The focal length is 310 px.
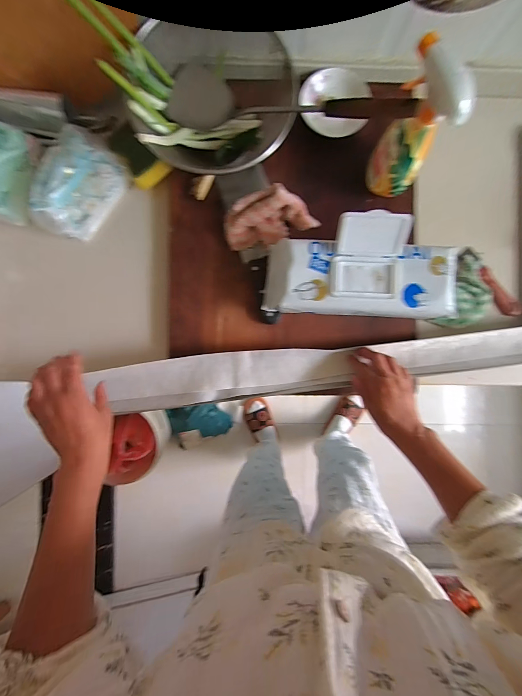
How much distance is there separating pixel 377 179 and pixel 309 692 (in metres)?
0.599

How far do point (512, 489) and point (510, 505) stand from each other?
5.071 feet

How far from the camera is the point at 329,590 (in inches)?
10.37

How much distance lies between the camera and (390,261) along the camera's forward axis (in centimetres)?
46.3

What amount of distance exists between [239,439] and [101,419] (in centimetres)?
95.7

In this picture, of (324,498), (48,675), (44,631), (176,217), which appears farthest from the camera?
(324,498)

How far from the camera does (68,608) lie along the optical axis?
1.056ft

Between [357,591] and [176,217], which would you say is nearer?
[357,591]

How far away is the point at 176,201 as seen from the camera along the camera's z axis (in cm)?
53.1

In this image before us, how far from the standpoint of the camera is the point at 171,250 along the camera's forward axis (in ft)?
1.733

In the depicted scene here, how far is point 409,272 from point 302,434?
3.238ft

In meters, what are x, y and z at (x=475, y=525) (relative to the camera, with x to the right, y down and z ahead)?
(0.244, 0.202, 0.348)

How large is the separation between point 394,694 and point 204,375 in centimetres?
39.2

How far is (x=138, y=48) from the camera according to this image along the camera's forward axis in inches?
16.67

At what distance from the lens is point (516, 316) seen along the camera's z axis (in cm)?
56.2

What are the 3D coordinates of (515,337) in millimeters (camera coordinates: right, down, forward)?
(449, -18, 538)

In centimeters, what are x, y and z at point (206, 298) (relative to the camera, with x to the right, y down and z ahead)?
(-9.3, -8.5, 52.6)

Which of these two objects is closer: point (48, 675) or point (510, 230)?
point (48, 675)

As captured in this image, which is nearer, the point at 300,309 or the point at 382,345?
the point at 300,309

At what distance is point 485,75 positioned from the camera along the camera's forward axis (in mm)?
528

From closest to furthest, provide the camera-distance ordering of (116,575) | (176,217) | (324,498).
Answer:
(176,217) → (324,498) → (116,575)

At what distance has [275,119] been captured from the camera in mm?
481

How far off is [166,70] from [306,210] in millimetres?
293
